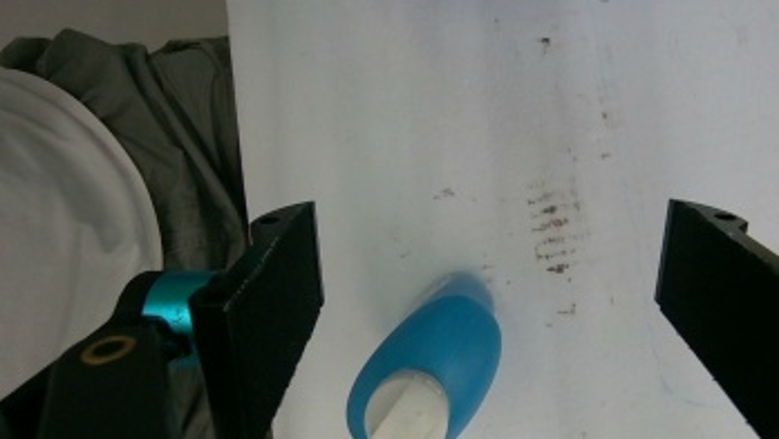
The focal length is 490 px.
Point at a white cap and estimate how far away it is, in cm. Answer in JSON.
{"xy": [408, 408], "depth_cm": 18.3}
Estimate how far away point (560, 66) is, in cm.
38.6
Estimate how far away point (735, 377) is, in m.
0.080
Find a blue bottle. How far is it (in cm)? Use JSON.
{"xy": [426, 375], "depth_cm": 19.6}
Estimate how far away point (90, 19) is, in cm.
113.5
